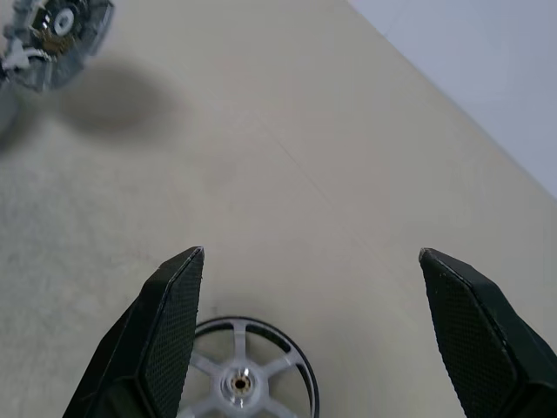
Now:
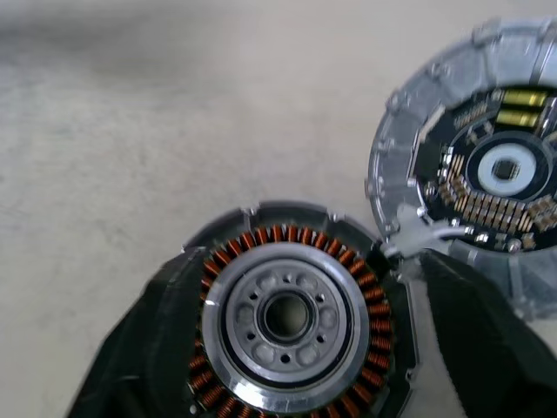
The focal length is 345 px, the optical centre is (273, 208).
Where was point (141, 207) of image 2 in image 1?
out of view
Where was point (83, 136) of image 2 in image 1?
out of view
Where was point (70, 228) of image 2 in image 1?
out of view
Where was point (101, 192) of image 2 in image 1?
out of view
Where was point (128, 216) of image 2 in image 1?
out of view
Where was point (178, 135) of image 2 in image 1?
out of view
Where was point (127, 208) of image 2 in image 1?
out of view
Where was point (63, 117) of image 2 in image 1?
out of view
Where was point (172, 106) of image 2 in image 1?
out of view
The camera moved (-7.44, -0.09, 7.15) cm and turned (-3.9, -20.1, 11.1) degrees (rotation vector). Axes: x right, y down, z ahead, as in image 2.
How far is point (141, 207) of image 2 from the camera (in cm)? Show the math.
In image 1: out of view, so can't triangulate
Estimated depth ≈ 15.7 cm
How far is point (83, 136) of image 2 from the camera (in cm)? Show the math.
In image 1: out of view, so can't triangulate
Estimated depth ≈ 17.9 cm
